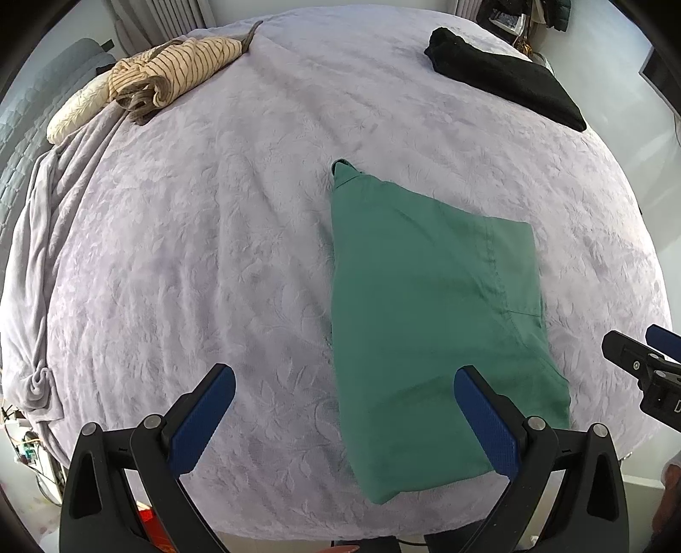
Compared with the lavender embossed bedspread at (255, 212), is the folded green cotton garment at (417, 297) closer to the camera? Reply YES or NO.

YES.

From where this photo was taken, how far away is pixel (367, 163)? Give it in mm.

Around 390 millimetres.

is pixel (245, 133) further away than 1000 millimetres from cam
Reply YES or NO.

NO.

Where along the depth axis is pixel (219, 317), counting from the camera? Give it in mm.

Around 336 millimetres.

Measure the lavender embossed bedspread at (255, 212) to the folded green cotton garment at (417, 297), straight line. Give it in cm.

Around 27.0 centimetres.

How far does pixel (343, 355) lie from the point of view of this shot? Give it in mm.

Around 268 millimetres.

